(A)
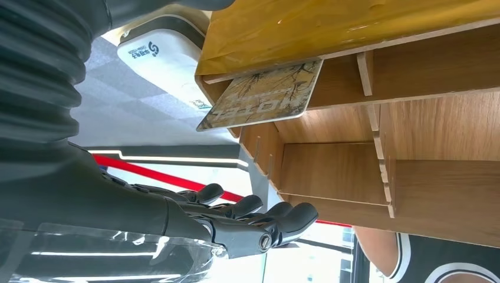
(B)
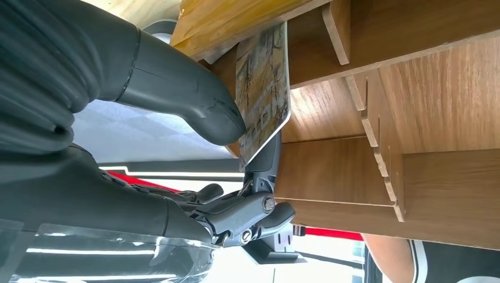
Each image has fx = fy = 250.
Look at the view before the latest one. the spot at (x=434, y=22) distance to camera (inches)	3.8
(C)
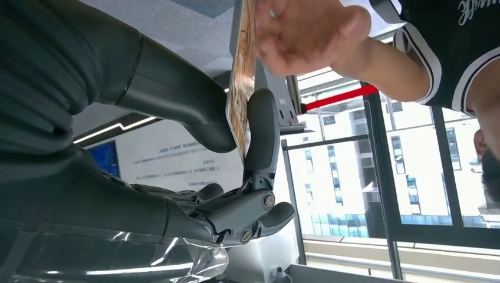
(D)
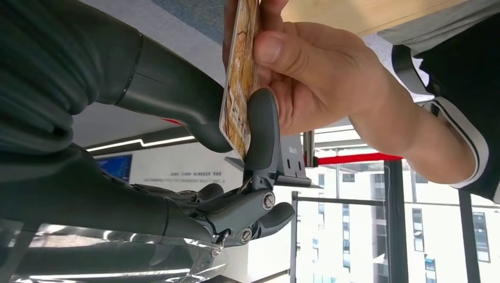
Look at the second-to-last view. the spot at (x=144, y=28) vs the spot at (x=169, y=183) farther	spot at (x=169, y=183)
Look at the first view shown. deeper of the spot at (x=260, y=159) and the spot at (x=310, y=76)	spot at (x=260, y=159)
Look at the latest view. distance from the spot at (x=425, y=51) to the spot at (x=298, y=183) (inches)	29.9
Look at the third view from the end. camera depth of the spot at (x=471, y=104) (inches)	6.2
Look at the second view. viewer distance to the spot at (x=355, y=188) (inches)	8.0
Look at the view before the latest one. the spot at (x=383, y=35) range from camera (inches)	125.9
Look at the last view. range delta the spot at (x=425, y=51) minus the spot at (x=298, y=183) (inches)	-20.5
